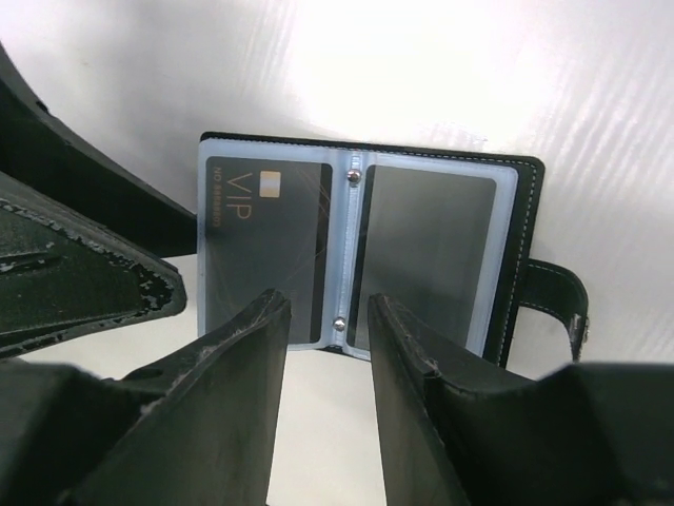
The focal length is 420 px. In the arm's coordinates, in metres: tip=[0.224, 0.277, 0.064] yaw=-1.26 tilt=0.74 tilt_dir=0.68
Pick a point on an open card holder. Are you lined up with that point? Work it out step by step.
Open card holder: pixel (353, 254)
Going straight down, the gripper lands at: (358, 274)
Offset right in the picture ≈ -0.003 m
Offset up in the picture ≈ 0.009 m
Picture right, in the arm's axes = (cos(yaw), sin(yaw)) = (cos(-1.26), sin(-1.26)) = (0.306, -0.952)
Picture up, in the arm's axes = (-sin(yaw), cos(yaw)) = (0.952, 0.306)
Move = offset right × picture right + offset up × picture up = -0.003 × (0.306, -0.952) + 0.009 × (0.952, 0.306) = (0.008, 0.006) m
New position = tip + move = (0.224, 0.277) + (0.008, 0.006) = (0.232, 0.283) m
Length of the move = √(0.008² + 0.006²) = 0.010 m
Lined up (within 0.02 m)? 0.010 < 0.02, so yes
